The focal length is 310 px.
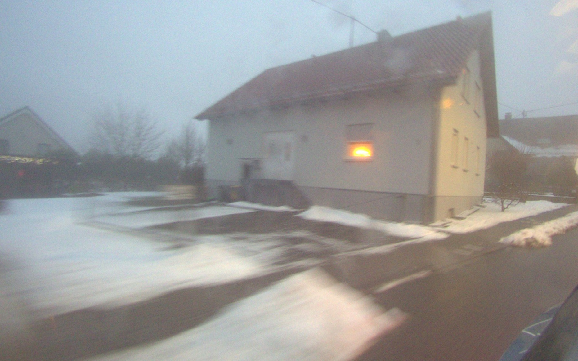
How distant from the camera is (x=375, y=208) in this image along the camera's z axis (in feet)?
38.1

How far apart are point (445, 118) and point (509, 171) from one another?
16.5 meters

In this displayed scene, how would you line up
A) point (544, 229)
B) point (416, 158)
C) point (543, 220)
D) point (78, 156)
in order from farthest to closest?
point (78, 156)
point (543, 220)
point (416, 158)
point (544, 229)

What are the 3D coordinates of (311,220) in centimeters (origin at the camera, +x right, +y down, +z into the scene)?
(72, 126, 999)

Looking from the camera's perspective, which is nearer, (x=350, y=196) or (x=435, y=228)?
(x=435, y=228)

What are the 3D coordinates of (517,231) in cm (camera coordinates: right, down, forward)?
(615, 133, 839)

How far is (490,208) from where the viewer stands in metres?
14.7

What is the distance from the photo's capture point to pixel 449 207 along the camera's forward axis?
11.4 metres

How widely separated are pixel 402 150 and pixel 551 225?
16.8 ft

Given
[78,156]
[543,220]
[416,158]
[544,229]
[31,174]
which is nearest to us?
[544,229]

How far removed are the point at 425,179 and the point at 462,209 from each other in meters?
3.98

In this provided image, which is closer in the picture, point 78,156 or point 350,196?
point 350,196

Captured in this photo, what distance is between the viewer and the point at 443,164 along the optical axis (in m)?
10.5

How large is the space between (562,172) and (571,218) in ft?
43.4

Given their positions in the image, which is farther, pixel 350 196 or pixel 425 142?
pixel 350 196

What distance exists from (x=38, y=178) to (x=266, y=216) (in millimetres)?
27511

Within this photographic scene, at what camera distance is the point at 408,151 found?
10911mm

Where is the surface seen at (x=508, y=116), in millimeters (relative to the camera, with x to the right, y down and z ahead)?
(27390, -7746, 38883)

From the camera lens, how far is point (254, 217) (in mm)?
10370

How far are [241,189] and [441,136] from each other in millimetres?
9181

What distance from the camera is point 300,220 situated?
33.3ft

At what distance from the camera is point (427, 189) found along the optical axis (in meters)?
10.5

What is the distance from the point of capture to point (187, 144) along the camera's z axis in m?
33.0
